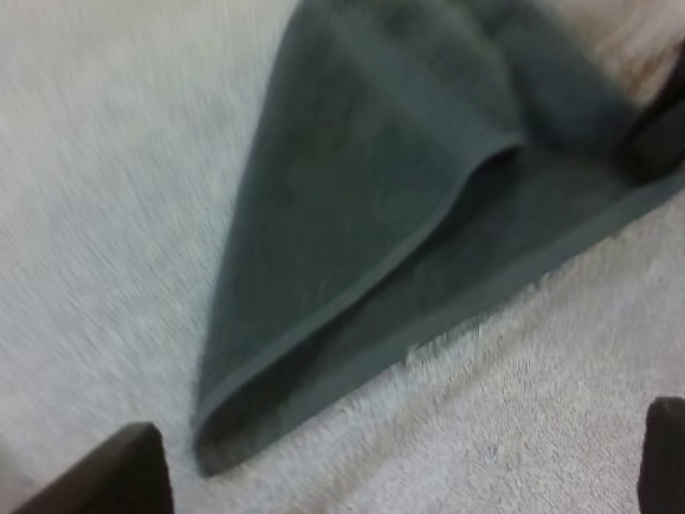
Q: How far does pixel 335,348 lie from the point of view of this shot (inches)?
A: 12.6
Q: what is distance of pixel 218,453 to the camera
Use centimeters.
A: 30.4
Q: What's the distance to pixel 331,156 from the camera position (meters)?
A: 0.337
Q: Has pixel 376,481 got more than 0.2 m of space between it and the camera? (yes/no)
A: Yes
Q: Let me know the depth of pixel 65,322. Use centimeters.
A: 31.9
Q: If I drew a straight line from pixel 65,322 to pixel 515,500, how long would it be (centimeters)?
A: 21.0
